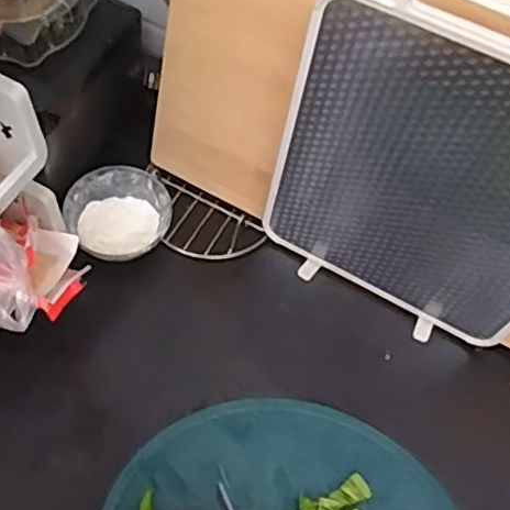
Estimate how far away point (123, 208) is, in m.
0.76
